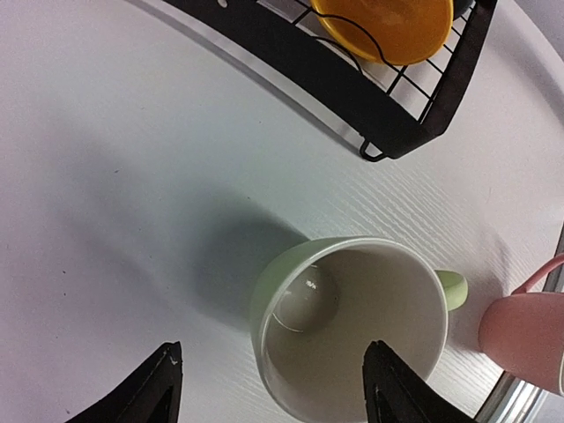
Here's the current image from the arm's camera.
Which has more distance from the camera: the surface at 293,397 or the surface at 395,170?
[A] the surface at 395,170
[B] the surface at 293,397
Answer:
A
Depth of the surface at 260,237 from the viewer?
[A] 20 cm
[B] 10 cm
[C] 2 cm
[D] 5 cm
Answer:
A
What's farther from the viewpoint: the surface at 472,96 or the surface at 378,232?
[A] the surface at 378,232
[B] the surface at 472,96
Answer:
B
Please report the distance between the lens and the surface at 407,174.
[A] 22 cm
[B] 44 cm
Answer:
A
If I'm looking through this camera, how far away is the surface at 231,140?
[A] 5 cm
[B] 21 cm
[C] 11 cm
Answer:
B
